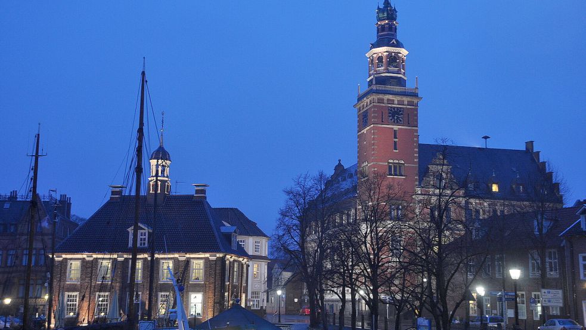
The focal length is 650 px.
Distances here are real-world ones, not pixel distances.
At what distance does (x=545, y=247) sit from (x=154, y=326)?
1173 inches

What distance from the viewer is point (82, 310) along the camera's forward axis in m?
64.8

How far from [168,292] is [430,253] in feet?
117

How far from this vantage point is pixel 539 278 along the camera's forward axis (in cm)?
5862

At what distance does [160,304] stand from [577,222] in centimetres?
3893

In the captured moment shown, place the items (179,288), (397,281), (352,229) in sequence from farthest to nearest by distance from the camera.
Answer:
(397,281) → (352,229) → (179,288)

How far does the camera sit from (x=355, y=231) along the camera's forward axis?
48625mm

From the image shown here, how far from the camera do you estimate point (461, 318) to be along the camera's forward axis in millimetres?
68375

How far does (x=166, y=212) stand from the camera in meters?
70.2

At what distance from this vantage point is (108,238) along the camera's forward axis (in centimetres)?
6744

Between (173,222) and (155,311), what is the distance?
399 inches

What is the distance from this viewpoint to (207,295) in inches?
2534

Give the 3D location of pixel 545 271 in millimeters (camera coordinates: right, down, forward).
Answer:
(20974, 8854, 53812)

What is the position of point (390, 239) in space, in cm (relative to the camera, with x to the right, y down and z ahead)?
(677, 516, 4488)

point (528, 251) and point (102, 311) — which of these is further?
point (102, 311)

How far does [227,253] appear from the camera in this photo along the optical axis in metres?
65.5

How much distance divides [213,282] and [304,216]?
12.1m

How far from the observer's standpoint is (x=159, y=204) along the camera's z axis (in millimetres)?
70312

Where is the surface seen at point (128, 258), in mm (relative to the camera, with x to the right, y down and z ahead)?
(-16729, 9455, 65938)

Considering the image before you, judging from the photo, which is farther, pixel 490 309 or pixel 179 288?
pixel 490 309

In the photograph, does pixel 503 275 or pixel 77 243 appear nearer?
pixel 503 275

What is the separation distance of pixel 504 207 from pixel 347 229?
21210mm

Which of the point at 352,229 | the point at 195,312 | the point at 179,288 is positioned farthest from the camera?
the point at 195,312
